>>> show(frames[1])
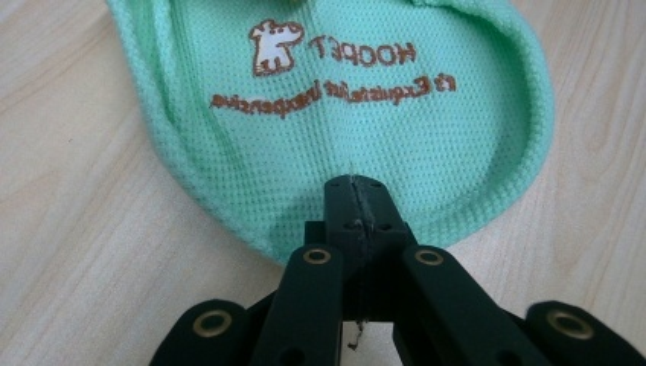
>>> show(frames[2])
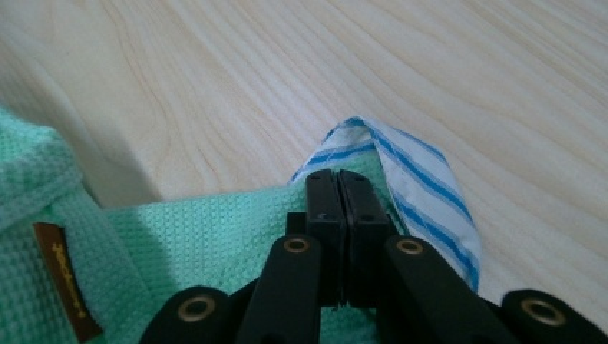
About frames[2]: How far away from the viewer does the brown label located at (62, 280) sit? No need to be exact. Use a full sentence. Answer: The brown label located at (62, 280) appears at a camera distance of 8 cm.
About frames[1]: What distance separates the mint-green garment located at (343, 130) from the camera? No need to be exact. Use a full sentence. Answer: The camera is separated from the mint-green garment located at (343, 130) by 10 cm.
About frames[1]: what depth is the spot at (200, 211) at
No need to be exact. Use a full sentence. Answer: In camera coordinates, the spot at (200, 211) has a depth of 11 cm.
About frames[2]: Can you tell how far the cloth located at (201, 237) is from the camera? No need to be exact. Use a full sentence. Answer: The distance from the camera to the cloth located at (201, 237) is 9 cm.
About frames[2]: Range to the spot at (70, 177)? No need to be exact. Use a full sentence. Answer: The camera depth at the spot at (70, 177) is 10 cm.
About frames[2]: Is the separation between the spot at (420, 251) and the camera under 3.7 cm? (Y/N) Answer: N
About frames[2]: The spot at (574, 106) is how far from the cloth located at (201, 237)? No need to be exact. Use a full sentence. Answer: In the real scene, the cloth located at (201, 237) and the spot at (574, 106) are separated by 16 cm, point to point.
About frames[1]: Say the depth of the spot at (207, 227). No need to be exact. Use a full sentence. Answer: The camera's distance to the spot at (207, 227) comes out to 11 cm.
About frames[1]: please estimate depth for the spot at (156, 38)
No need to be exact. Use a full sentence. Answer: From the lens, the spot at (156, 38) is about 10 cm away.
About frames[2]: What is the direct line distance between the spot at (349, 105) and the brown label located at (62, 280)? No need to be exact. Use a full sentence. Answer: The distance separating the spot at (349, 105) and the brown label located at (62, 280) is roughly 11 cm.
